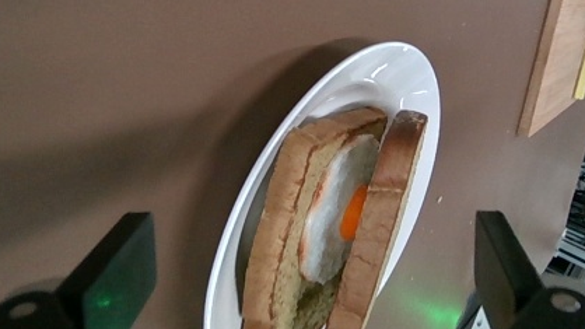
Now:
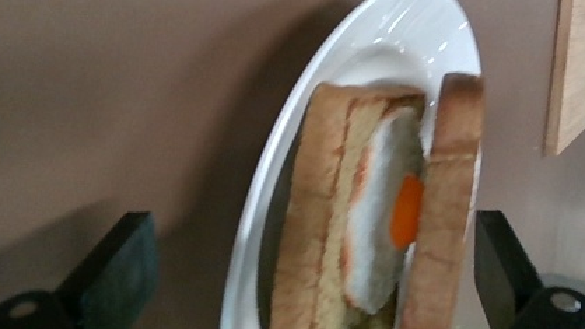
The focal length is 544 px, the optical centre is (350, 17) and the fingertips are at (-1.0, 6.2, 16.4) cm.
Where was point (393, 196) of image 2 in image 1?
[344, 205]
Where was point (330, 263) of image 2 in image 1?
[290, 253]
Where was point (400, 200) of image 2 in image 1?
[350, 207]
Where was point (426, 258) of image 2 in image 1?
[357, 259]
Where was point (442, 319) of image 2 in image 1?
[364, 302]
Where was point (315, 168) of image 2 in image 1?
[283, 191]
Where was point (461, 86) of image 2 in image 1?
[401, 133]
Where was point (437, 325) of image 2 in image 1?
[360, 305]
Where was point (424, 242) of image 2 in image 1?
[357, 248]
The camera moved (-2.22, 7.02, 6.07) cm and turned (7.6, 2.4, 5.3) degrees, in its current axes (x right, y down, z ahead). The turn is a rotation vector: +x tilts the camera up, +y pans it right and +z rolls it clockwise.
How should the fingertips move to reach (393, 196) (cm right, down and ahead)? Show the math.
Match in image 1: (344, 205)
Lens distortion: small
Without the rotation = (344, 205) rotated by (-7.6, -2.4, -5.3) degrees = (342, 291)
Disparity in y = 291 - 196 = 95 px
Pixels from centre = 291 - 17 = 274 px
Depth = (focal length * move down - pixels from centre * move ahead) / disparity = (544 * 7.02 - 274 * 6.07) / 95 = (3818.88 - 1663.18) / 95 = 2155.7 / 95 = 22.7 cm
Right of the camera = (x - centre x) * depth / focal length = (393 - 350) * 22.7 / 544 = 1.8 cm
Down from the camera = (y - centre y) * depth / focal length = (196 - 17) * 22.7 / 544 = 7.5 cm
From the fingertips = (right, down, depth) - fingertips = (1.8, 7.5, 22.7) - (-1.0, 6.2, 16.4) = (2.8, 1.3, 6.3) cm
Is that point where the fingertips would close? no
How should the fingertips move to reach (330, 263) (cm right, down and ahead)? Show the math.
Match in image 1: (290, 253)
Lens distortion: small
Without the rotation = (290, 253) rotated by (-7.6, -2.4, -5.3) degrees = (289, 352)
Disparity in y = 352 - 263 = 89 px
Pixels from centre = 352 - 17 = 335 px
Depth = (focal length * move down - pixels from centre * move ahead) / disparity = (544 * 7.02 - 335 * 6.07) / 89 = (3818.88 - 2033.45) / 89 = 1785.43 / 89 = 20.1 cm
Right of the camera = (x - centre x) * depth / focal length = (330 - 350) * 20.1 / 544 = -0.7 cm
Down from the camera = (y - centre y) * depth / focal length = (263 - 17) * 20.1 / 544 = 9.1 cm
From the fingertips = (right, down, depth) - fingertips = (-0.7, 9.1, 20.1) - (-1.0, 6.2, 16.4) = (0.3, 2.9, 3.7) cm
Is that point where the fingertips would close? no
